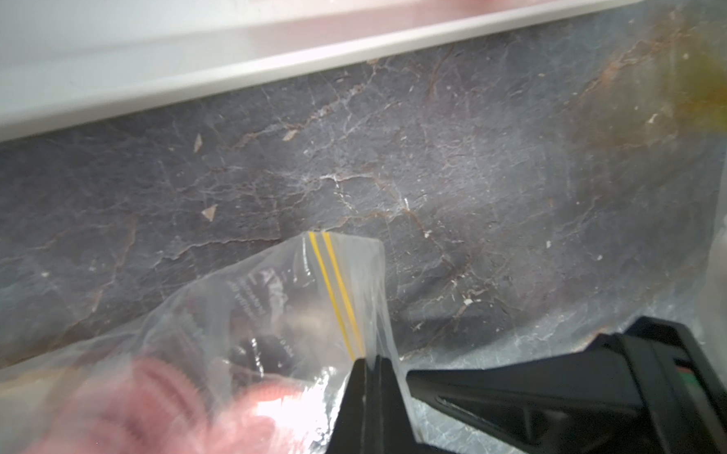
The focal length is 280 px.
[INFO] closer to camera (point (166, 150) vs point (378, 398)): point (378, 398)
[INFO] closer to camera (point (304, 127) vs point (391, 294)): point (304, 127)
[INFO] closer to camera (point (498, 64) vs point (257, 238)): point (257, 238)
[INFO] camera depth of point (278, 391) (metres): 0.117
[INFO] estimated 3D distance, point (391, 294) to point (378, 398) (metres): 0.065
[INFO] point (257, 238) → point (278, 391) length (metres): 0.060
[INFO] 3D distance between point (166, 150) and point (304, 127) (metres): 0.050
